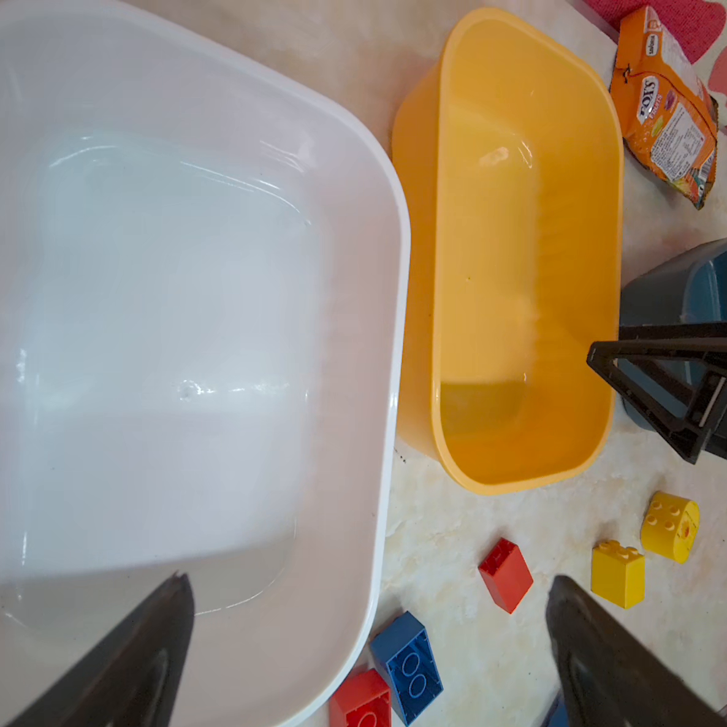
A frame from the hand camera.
- Left/right offset of the yellow tub at pixel [506, 141] with respect to the end effector?
- 107 mm right
- Left/right offset of the white tub at pixel [146, 348] with respect to the end effector?
- 102 mm left
- In the approach direction, what's the distance between the fingertips and the yellow tub at pixel [506, 141]?
- roughly 281 mm
- In the approach direction, what's the distance between the fingertips and the white tub at pixel [146, 348]?
- roughly 115 mm
- Going by the picture from the wrist, should the gripper shift up or shift down to point at the yellow tub at pixel [506, 141]?
- up
